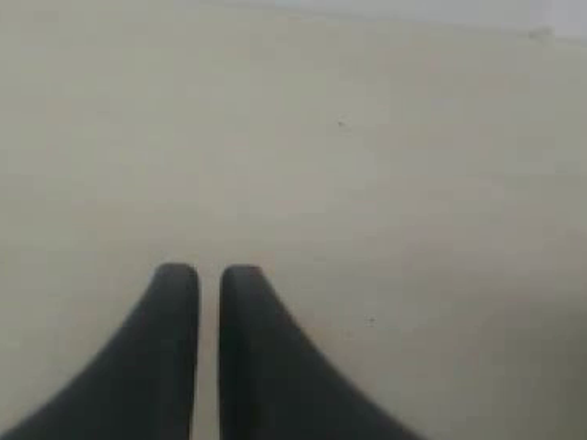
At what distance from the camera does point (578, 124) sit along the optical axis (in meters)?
0.596

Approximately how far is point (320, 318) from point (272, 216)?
77mm

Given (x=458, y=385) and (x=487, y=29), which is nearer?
(x=458, y=385)

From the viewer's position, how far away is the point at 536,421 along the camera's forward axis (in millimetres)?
366

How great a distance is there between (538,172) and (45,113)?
1.058 ft

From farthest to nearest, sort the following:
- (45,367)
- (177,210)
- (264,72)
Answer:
(264,72) > (177,210) > (45,367)

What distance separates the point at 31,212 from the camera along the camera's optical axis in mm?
405

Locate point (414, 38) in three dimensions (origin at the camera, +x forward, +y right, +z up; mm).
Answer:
(672, 104, 155)

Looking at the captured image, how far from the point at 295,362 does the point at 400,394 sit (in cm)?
27.9

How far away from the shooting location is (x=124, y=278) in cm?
38.2

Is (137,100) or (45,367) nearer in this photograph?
(45,367)

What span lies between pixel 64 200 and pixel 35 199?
0.015 meters

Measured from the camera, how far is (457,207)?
1.591 feet

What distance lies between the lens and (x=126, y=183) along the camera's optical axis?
440 millimetres

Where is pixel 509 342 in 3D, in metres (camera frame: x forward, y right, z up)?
(0.402, 0.104, -0.058)

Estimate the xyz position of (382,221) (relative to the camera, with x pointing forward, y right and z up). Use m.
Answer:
(0.459, 0.051, 0.000)

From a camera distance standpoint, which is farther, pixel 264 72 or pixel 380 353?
pixel 264 72

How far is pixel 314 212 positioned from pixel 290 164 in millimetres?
46

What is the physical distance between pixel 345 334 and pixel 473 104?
27.7cm

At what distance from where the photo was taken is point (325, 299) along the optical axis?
15.72 inches

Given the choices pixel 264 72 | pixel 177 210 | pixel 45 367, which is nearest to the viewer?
pixel 45 367

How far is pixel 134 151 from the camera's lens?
1.530 ft

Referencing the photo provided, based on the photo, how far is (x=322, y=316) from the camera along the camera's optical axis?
389 mm
